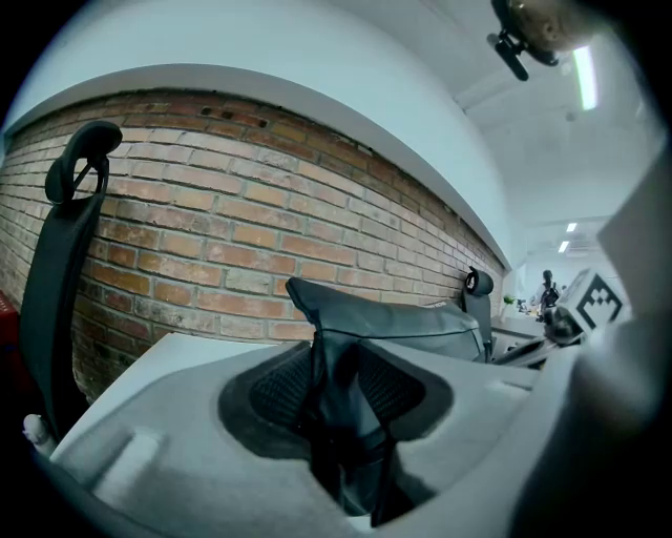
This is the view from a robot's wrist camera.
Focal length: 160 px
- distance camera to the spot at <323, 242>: 451 millimeters
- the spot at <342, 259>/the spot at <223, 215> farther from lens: The spot at <342, 259>
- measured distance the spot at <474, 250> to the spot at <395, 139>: 1053 millimeters
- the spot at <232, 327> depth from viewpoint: 343 millimeters
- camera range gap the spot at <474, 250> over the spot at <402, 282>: 366 millimeters
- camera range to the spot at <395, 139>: 412 millimeters
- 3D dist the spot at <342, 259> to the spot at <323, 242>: 78 millimeters
